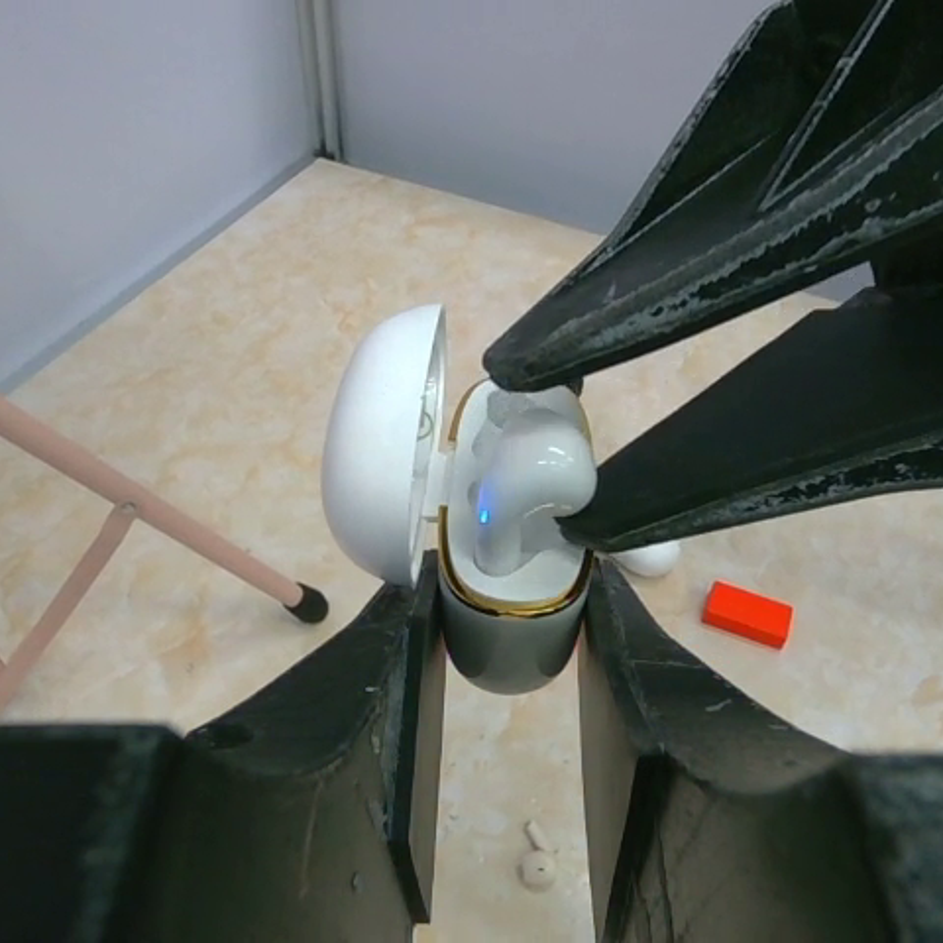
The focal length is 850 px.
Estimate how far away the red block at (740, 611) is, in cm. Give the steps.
Actual span ≈ 5.1 cm
Edges: (706, 600), (788, 628)
Span in the image = √((788 − 706)² + (628 − 600)²) = 87 px
Distance = focal length × actual span / span in the image = 850 × 5.1 / 87 = 49.8 cm
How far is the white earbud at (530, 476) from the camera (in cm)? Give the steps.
Actual span ≈ 1.9 cm
Edges: (478, 527), (580, 429)
Span in the image = √((580 − 478)² + (527 − 429)²) = 141 px
Distance = focal length × actual span / span in the image = 850 × 1.9 / 141 = 11.5 cm
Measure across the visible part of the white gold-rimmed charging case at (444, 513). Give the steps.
Actual span ≈ 5.5 cm
Edges: (354, 353), (540, 684)
Span in the image = √((540 − 354)² + (684 − 353)²) = 380 px
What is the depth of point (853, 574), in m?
0.56
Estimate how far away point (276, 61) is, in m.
0.84
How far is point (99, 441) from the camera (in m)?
0.60
